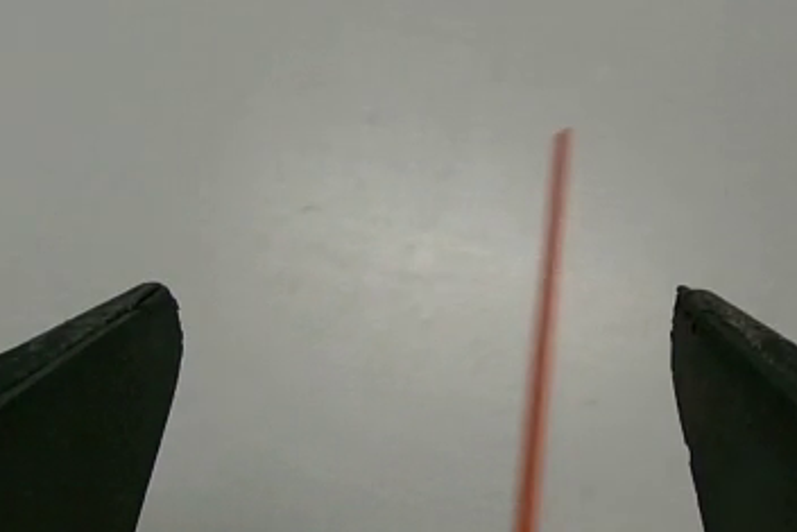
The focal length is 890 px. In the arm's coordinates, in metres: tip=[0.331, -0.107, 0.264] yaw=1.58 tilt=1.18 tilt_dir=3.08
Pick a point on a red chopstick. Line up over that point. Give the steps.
Red chopstick: at (544, 338)
Where the gripper would land: (345, 405)
Offset right in the picture: about 0.087 m
Offset up in the picture: about 0.030 m
Picture right, in the arm's axes = (cos(yaw), sin(yaw)) = (cos(1.58), sin(1.58)) = (-0.009, 1.000)
Picture up, in the arm's axes = (-sin(yaw), cos(yaw)) = (-1.000, -0.009)
Move = offset right * picture right + offset up * picture up = 0.087 * (-0.009, 1.000) + 0.030 * (-1.000, -0.009) = (-0.031, 0.087) m
New position = tip + move = (0.331, -0.107) + (-0.031, 0.087) = (0.300, -0.020) m
Length of the move = sqrt((-0.031)^2 + 0.087^2) = 0.092 m
Lined up already (within 0.02 m)? 0.092 >= 0.02, so no
